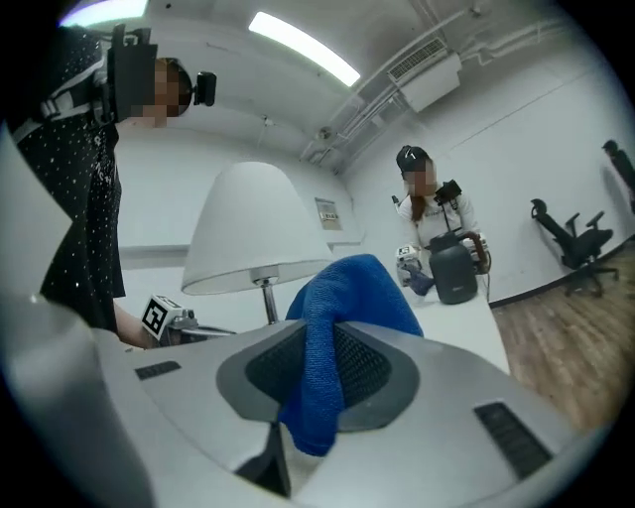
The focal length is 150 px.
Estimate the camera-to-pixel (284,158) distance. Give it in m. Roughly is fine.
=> 2.2 m
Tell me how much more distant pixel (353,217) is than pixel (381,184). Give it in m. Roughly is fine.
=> 0.4 m
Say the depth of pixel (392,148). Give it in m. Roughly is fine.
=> 2.1 m
